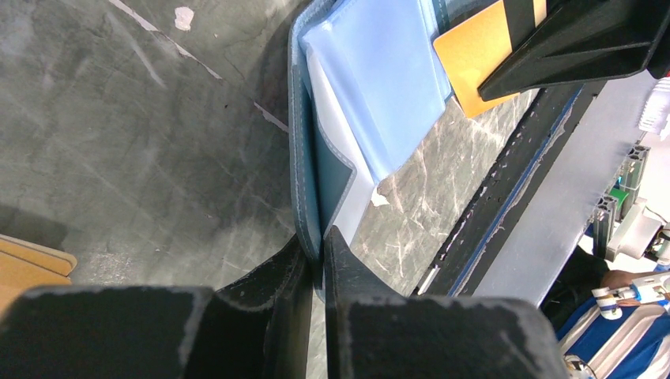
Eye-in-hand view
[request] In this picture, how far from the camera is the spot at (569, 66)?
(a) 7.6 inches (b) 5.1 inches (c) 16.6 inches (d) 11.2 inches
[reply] a
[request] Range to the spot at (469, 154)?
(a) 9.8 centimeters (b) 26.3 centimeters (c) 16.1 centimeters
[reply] b
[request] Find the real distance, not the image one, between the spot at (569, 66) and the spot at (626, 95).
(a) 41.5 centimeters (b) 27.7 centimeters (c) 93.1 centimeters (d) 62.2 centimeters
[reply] a
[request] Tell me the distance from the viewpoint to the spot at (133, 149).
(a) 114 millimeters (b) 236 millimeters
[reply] a
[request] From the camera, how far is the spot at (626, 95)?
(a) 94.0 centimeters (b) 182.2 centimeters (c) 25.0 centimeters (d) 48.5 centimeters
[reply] d
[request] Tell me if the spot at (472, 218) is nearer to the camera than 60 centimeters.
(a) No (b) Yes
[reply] b
